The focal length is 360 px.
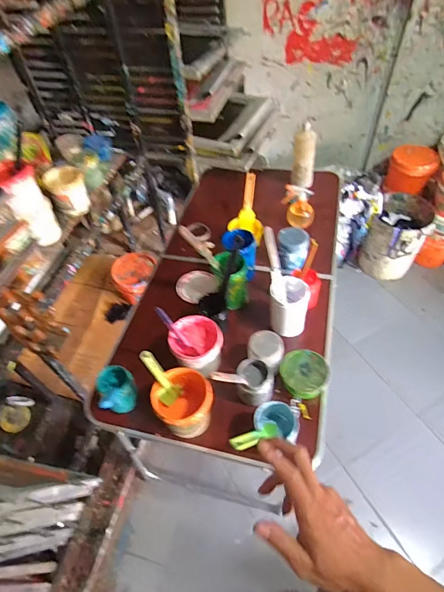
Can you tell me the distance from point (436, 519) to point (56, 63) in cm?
244.6

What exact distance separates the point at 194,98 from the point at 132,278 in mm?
834

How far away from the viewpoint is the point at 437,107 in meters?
1.756

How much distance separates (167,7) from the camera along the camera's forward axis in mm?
1069

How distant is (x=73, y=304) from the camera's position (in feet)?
5.806

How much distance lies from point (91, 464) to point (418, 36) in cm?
228.5

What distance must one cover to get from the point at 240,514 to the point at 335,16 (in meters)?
2.161

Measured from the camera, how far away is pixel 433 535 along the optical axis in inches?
62.37

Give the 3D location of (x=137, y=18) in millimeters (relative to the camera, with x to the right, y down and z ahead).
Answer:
(-268, -885, 1130)

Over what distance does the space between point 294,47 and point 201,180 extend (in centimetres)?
91.0

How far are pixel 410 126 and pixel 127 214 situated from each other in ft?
5.268

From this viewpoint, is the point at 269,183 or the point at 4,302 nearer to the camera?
the point at 4,302

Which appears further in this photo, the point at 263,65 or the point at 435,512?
the point at 263,65

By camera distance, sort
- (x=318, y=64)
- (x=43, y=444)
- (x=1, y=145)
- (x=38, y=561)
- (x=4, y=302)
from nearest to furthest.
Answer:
(x=4, y=302), (x=38, y=561), (x=1, y=145), (x=43, y=444), (x=318, y=64)

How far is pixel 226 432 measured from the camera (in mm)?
858

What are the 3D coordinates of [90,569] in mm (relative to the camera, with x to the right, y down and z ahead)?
(-439, 913, 1186)

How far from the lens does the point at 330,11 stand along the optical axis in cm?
160.9

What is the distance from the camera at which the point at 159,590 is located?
4.061ft

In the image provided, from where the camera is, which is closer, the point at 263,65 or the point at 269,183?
the point at 269,183

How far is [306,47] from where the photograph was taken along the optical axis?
5.792 feet

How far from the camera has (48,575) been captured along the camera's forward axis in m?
1.190

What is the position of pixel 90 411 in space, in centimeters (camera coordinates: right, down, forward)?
(-32.7, 28.7, 88.5)

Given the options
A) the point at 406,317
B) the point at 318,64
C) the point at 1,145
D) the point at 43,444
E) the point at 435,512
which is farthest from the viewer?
the point at 406,317
